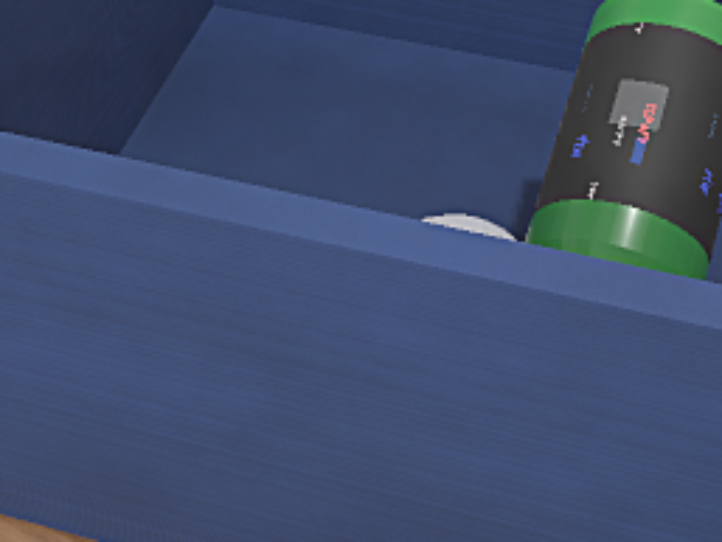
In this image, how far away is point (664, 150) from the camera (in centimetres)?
43.6

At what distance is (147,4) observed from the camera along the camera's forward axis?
1.912 feet

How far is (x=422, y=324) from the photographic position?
337mm

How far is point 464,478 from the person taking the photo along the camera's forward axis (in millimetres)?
379

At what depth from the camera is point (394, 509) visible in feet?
1.314

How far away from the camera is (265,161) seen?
23.15 inches

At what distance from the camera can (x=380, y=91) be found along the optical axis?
2.033ft

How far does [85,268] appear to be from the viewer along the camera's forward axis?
361mm
